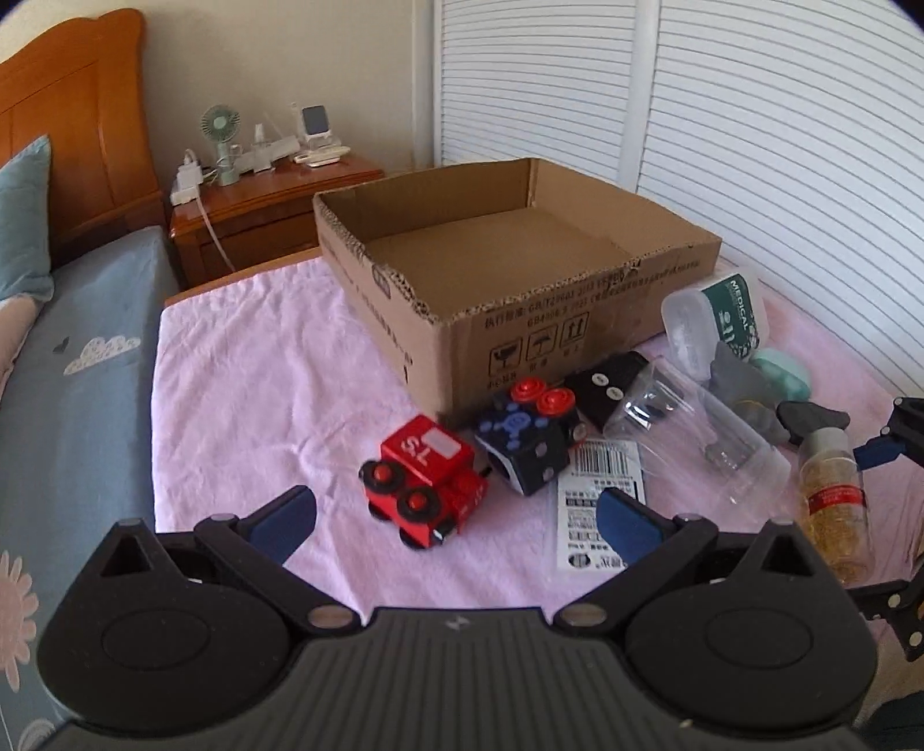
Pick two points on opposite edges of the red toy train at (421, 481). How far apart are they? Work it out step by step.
True size ≈ 5.2 cm
Edge pixels: (381, 446), (465, 519)
Size in the image = √((465 - 381)² + (519 - 446)²) = 111 px
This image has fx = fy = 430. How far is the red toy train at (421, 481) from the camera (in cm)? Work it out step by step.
Depth = focal length · true size / size in the image = 430 · 5.2 / 111 = 20.1 cm
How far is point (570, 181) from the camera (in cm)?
39.9
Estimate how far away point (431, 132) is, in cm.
121.7
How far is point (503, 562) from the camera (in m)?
0.186
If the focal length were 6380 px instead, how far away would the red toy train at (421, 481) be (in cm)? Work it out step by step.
Depth = focal length · true size / size in the image = 6380 · 5.2 / 111 = 298.9 cm
